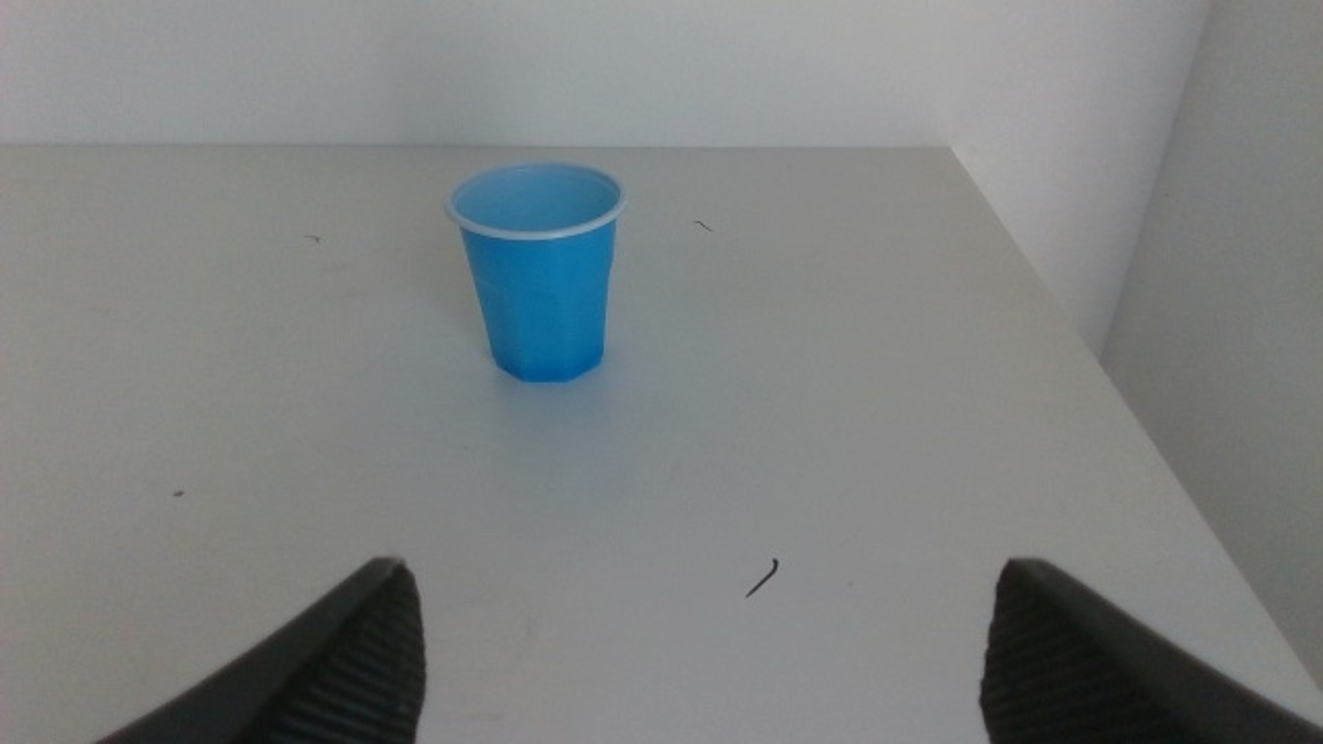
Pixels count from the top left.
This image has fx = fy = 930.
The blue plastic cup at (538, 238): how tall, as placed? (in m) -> 0.076 m
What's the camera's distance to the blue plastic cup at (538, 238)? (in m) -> 0.351 m
